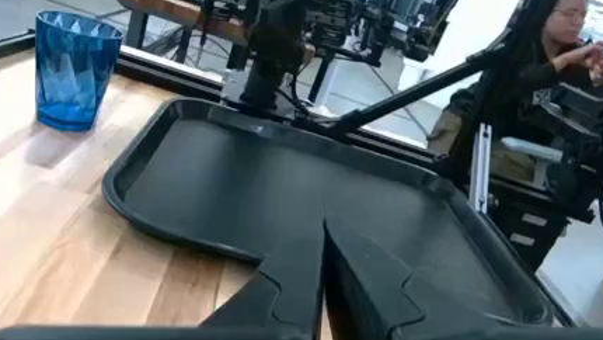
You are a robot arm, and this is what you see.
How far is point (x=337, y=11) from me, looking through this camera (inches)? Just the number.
22.9
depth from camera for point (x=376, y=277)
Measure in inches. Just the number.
2.9
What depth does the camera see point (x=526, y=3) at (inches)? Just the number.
27.5
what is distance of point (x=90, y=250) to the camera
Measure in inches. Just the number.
13.5
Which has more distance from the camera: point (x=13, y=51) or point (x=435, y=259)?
point (x=13, y=51)
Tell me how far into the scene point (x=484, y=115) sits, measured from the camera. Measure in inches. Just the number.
29.9
